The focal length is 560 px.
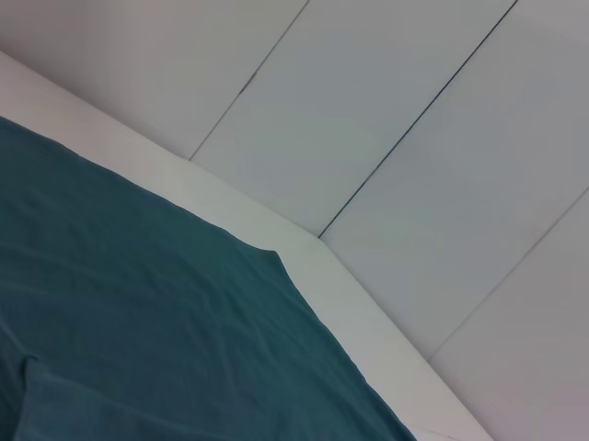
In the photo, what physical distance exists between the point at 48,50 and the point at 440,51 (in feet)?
2.39

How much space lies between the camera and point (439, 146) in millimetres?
1140

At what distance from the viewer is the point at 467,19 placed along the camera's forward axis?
1.12m

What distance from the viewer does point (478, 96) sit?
112.2 cm

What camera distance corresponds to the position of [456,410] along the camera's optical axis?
0.85m

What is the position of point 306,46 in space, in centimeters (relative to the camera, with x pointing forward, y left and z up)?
(98.9, -3.2, 31.4)

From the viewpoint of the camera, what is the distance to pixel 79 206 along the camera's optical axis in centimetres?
52.2

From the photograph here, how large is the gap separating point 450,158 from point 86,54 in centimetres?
68.7

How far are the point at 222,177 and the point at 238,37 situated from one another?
0.839ft

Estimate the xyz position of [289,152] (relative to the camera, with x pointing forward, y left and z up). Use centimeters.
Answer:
(109.2, -0.2, 14.0)

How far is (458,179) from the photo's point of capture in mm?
1082

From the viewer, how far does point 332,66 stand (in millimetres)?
1034

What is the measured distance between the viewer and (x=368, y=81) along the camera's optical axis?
108.9cm

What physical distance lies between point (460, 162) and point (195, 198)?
54.8cm

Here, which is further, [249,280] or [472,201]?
[472,201]

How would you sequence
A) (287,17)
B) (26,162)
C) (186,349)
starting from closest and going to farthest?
(186,349), (26,162), (287,17)

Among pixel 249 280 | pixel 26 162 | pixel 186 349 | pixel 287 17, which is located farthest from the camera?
pixel 287 17

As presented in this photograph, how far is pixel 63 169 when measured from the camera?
564 millimetres

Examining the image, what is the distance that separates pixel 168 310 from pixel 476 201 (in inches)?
28.81

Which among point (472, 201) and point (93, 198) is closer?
point (93, 198)

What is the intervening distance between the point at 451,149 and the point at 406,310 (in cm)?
33.3

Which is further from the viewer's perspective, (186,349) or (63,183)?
(63,183)

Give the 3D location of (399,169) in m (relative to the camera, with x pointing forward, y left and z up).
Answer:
(1.182, -0.234, 0.116)
